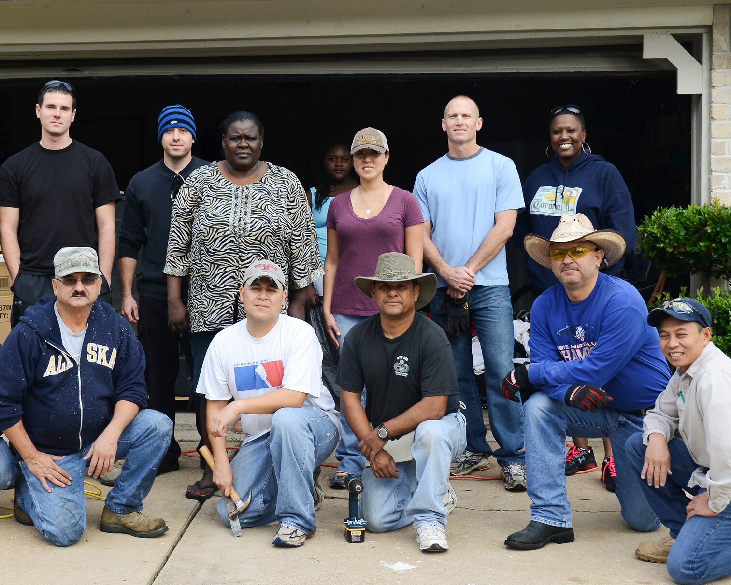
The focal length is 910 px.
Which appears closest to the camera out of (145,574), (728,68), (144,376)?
(145,574)

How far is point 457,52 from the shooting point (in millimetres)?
6219

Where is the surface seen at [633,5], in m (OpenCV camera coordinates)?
(1.65, -1.77, 5.76)

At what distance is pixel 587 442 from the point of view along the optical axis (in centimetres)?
545

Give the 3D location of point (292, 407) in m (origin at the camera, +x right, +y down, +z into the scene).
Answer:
(-0.31, 0.50, 3.91)

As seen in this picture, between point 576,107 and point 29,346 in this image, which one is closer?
point 29,346

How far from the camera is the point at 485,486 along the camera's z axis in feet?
15.7

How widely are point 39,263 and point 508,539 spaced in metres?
2.66

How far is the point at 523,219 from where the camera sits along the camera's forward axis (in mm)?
5349

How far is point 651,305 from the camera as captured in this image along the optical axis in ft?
18.7

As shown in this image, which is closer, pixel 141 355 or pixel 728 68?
pixel 141 355

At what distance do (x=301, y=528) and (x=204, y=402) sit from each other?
94 cm

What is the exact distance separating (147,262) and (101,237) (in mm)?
313

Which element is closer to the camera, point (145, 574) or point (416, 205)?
point (145, 574)

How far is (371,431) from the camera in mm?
3938

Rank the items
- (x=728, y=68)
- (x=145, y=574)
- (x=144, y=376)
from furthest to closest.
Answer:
(x=728, y=68) > (x=144, y=376) > (x=145, y=574)

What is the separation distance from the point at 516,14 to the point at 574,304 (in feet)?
8.26

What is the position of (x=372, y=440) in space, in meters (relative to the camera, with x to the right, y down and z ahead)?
(0.03, 0.64, 3.90)

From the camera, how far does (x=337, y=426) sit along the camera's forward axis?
13.5 feet

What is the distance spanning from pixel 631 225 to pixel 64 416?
3.15 m

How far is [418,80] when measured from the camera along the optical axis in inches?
247

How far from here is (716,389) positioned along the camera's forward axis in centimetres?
329

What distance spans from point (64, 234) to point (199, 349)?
90 cm
